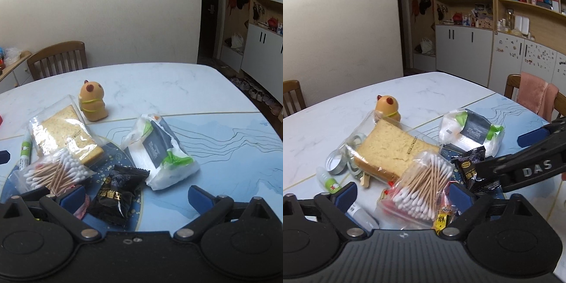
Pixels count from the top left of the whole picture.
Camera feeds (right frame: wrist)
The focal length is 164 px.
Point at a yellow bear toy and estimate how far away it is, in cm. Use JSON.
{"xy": [387, 106], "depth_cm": 26.9}
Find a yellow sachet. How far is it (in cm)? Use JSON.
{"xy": [443, 220], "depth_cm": 15.0}
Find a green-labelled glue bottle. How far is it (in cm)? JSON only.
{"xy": [329, 181], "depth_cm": 21.3}
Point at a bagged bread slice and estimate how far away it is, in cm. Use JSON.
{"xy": [392, 150], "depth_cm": 21.6}
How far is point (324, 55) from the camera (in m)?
0.889
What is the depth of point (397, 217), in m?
0.170
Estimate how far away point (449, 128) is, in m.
0.274
